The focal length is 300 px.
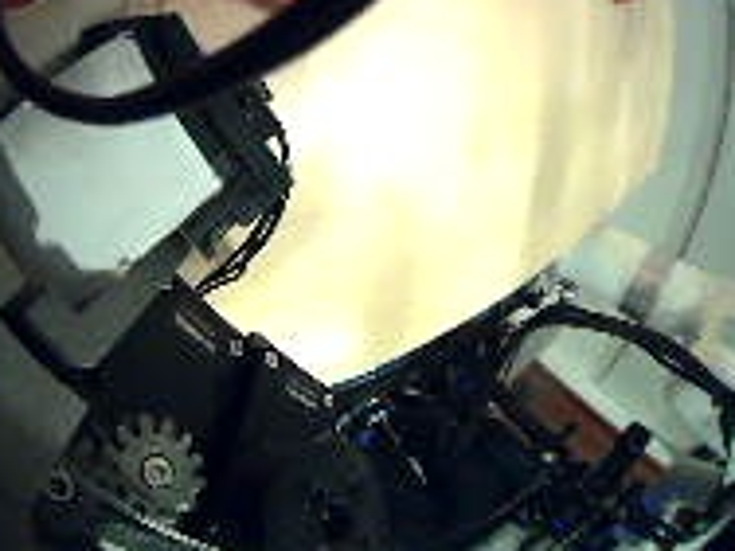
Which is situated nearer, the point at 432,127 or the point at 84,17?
the point at 84,17

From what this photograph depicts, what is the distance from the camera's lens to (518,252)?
0.239 meters

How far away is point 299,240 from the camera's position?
5.01 inches

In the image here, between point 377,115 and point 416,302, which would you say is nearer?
point 377,115

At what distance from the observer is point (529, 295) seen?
1.396ft

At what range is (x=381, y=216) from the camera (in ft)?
0.462

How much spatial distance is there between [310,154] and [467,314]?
0.197 meters

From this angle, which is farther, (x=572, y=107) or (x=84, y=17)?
(x=572, y=107)

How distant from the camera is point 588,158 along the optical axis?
23.0cm

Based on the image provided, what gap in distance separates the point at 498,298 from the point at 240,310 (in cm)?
21.8

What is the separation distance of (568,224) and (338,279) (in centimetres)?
25.5

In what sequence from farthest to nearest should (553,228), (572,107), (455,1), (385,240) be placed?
(553,228) > (572,107) > (385,240) > (455,1)

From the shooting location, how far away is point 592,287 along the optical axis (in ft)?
1.179

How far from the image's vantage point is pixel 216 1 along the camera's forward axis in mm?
55

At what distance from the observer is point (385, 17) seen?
0.267 ft

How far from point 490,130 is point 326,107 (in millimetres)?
98

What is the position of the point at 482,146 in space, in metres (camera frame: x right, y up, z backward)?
(0.065, 0.065, -0.147)

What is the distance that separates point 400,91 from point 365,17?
34 millimetres

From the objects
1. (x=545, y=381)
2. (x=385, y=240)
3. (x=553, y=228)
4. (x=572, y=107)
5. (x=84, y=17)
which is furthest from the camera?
(x=545, y=381)

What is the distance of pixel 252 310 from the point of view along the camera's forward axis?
14.1 cm

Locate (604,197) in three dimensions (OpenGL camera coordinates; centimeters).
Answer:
(29.5, 6.6, -30.8)

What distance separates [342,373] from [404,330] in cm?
5.1

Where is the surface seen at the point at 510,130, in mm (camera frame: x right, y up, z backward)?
(87, 77, -151)
